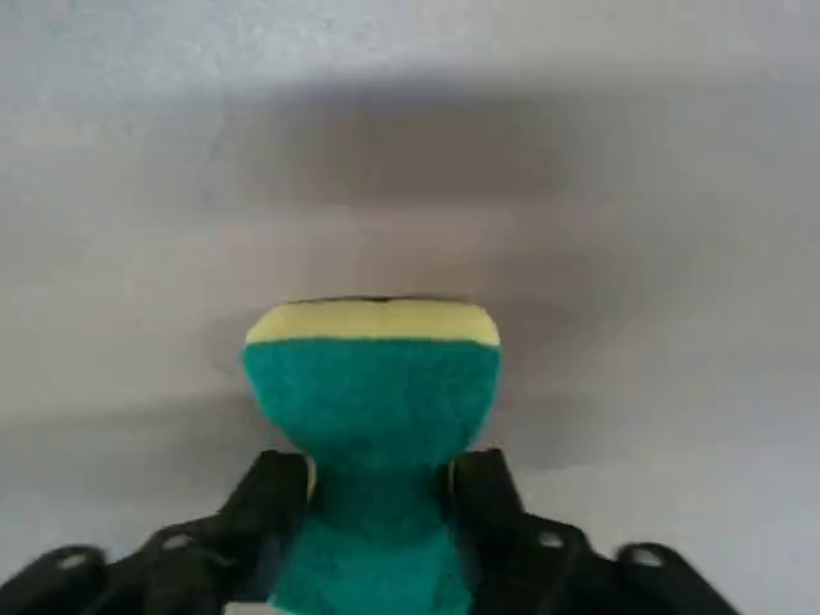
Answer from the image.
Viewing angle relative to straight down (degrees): 23
